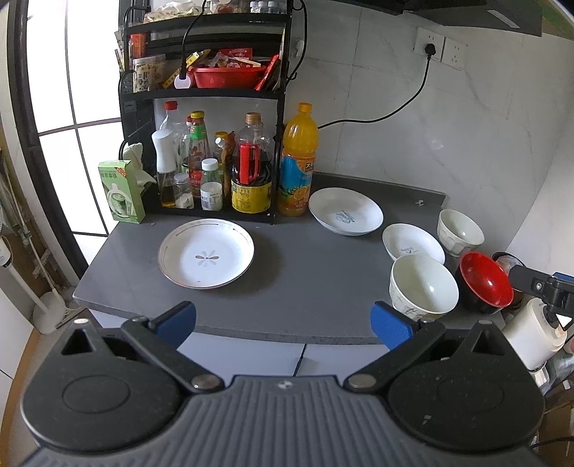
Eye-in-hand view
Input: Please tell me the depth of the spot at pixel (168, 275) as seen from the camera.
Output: 493 mm or so.
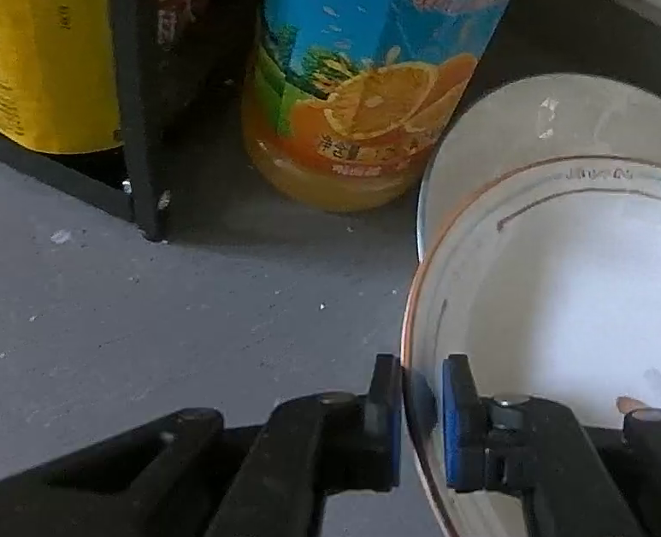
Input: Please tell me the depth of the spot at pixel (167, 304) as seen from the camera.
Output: 228 mm or so.
